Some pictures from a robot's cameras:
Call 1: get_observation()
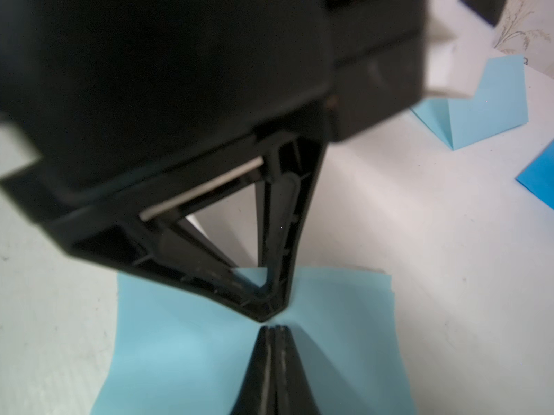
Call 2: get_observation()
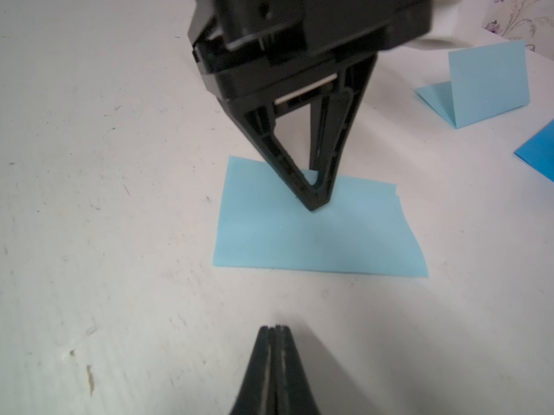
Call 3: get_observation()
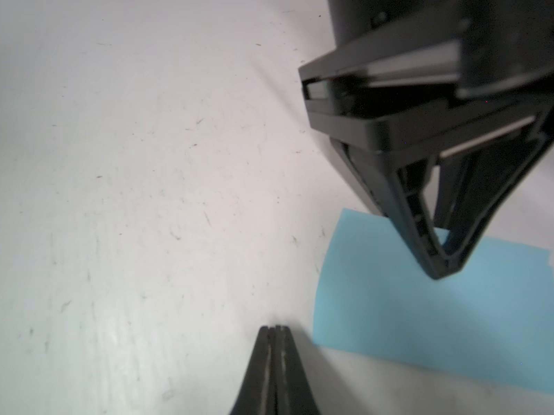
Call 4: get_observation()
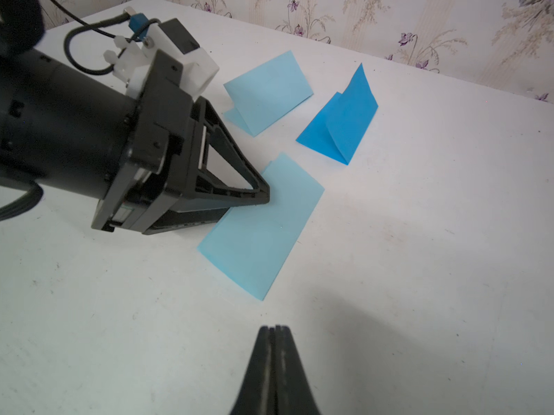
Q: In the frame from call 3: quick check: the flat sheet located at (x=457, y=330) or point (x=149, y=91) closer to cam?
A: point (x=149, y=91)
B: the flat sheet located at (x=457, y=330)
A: B: the flat sheet located at (x=457, y=330)
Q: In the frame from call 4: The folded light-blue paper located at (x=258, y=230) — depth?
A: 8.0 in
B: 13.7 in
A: A: 8.0 in
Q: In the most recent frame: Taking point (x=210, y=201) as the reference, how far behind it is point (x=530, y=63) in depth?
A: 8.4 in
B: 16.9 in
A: A: 8.4 in
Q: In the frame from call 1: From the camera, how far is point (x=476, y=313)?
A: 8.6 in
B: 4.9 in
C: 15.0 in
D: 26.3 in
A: B: 4.9 in
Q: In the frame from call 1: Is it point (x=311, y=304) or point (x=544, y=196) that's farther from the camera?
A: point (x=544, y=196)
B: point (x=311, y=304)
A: A: point (x=544, y=196)
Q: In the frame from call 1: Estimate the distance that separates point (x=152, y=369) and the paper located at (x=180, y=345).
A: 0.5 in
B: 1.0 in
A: A: 0.5 in
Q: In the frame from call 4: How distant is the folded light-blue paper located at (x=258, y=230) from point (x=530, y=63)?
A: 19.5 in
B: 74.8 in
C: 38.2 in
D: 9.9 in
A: A: 19.5 in
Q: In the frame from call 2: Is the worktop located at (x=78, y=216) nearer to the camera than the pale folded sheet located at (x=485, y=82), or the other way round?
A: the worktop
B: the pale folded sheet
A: A: the worktop
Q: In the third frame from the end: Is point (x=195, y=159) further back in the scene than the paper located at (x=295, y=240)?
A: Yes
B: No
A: A: Yes
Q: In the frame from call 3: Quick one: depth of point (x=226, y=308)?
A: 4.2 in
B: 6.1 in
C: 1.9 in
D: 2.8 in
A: A: 4.2 in
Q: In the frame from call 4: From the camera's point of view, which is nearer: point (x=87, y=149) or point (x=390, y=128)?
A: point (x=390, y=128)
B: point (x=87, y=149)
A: B: point (x=87, y=149)
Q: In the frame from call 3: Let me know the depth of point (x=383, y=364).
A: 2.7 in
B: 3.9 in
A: B: 3.9 in
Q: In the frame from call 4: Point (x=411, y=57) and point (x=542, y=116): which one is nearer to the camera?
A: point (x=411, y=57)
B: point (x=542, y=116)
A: B: point (x=542, y=116)
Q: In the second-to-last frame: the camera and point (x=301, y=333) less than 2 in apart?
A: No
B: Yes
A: A: No
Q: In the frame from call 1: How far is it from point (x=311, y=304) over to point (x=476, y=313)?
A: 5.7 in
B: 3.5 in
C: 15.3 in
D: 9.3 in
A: B: 3.5 in
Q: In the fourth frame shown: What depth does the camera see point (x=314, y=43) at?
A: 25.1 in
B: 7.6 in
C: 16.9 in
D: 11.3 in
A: C: 16.9 in
